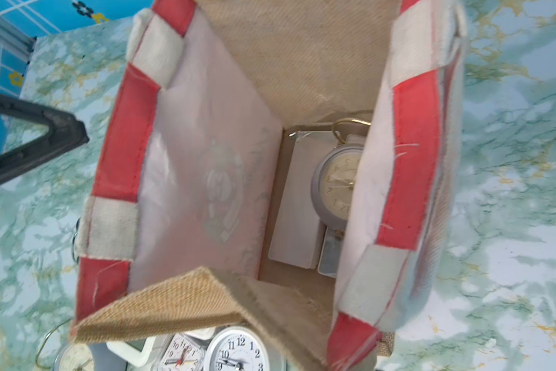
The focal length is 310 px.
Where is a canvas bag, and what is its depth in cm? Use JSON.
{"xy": [278, 37], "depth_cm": 26.0}
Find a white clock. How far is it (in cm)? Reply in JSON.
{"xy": [243, 364], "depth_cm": 33.8}
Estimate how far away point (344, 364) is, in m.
0.141
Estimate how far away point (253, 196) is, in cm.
37.7
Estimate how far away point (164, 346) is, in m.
0.393
